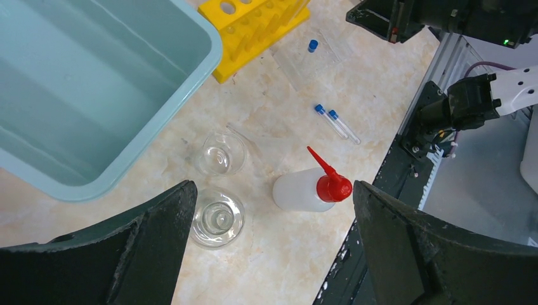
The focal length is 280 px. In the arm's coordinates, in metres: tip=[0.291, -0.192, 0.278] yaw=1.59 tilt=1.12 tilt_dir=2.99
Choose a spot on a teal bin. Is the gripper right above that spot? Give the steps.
Teal bin: pixel (107, 60)
Spot straight below the gripper: (217, 203)
Error right in the image ≈ -0.153 m
Error up in the image ≈ 0.189 m
Image right, in the arm's axes = (cos(yaw), sin(yaw)) = (cos(1.59), sin(1.59)) = (-0.019, 1.000)
Image up, in the arm's axes = (-sin(yaw), cos(yaw)) = (-1.000, -0.019)
Move = error right × image right + error up × image up = -0.153 × (-0.019, 1.000) + 0.189 × (-1.000, -0.019) = (-0.186, -0.157) m
Target = tip + move = (0.291, -0.192) + (-0.186, -0.157) = (0.105, -0.349) m
Distance to move = √((-0.186)² + (-0.157)²) = 0.243 m
Lined up (within 0.02 m)? 0.243 ≥ 0.02, so no
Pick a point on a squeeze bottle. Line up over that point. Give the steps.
Squeeze bottle: pixel (309, 190)
Spot straight below the gripper: (217, 203)
Error right in the image ≈ 0.107 m
Error up in the image ≈ 0.016 m
Image right, in the arm's axes = (cos(yaw), sin(yaw)) = (cos(1.59), sin(1.59)) = (-0.019, 1.000)
Image up, in the arm's axes = (-sin(yaw), cos(yaw)) = (-1.000, -0.019)
Move = error right × image right + error up × image up = 0.107 × (-0.019, 1.000) + 0.016 × (-1.000, -0.019) = (-0.018, 0.107) m
Target = tip + move = (0.291, -0.192) + (-0.018, 0.107) = (0.273, -0.085) m
Distance to move = √((-0.018)² + 0.107²) = 0.109 m
Lined up to begin with (within 0.02 m)? 0.109 ≥ 0.02, so no
